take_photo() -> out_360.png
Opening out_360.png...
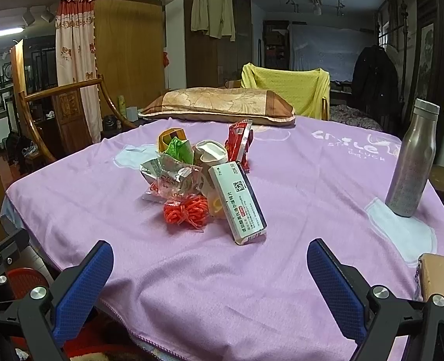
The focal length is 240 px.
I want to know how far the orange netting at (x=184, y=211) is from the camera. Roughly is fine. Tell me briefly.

Maybe 13 inches.

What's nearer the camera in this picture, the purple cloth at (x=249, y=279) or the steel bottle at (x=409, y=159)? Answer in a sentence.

The purple cloth is closer to the camera.

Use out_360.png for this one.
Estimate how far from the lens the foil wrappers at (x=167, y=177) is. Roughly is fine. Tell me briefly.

Approximately 13 inches.

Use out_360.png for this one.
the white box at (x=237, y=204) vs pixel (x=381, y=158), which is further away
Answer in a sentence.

I'd go with pixel (x=381, y=158).

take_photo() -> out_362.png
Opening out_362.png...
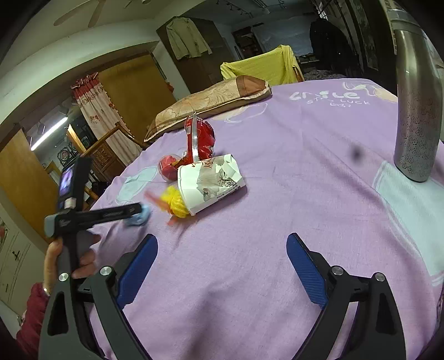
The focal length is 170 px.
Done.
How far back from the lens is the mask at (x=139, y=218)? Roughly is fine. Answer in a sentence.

I'd say 11 inches.

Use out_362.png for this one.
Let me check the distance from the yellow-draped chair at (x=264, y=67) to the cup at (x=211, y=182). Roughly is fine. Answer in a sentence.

That's roughly 48 inches.

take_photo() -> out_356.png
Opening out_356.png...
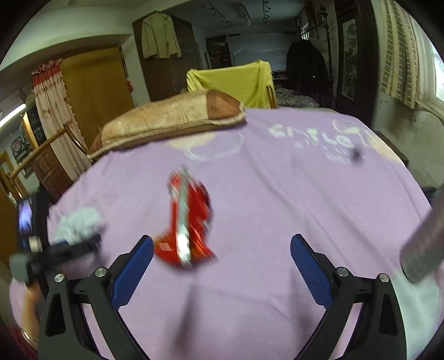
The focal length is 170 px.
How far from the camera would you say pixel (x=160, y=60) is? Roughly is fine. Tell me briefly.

Maybe 65 inches.

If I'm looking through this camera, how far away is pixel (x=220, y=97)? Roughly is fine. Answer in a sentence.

I'd estimate 19 inches.

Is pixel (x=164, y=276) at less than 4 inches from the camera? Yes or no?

No

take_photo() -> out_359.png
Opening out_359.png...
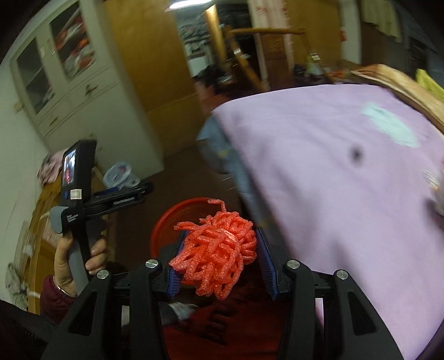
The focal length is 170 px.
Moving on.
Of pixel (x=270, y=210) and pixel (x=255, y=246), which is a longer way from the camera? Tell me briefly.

Farther: pixel (x=270, y=210)

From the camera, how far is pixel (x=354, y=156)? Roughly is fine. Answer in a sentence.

The depth is 7 inches.

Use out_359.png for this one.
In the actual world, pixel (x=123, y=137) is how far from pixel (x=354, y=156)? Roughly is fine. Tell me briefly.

Looks like 54 inches.

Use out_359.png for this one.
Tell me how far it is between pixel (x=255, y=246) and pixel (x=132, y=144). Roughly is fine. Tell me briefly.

~53 inches

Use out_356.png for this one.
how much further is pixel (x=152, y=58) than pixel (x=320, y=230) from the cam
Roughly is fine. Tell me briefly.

Around 57 inches, I think.

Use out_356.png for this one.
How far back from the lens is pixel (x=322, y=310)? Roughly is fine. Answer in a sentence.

It's 5 inches away.

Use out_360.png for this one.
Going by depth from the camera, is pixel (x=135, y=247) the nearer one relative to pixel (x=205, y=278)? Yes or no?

No

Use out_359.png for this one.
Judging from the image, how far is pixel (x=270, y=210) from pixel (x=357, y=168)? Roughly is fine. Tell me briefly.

5 inches

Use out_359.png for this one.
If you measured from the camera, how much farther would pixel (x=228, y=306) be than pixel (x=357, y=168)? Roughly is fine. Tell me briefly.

About 4 inches further away.

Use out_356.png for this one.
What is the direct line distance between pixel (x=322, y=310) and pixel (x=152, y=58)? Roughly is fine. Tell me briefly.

approx 103 inches

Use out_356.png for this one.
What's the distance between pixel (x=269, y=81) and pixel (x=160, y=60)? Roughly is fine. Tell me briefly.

About 65 inches, straight-line.

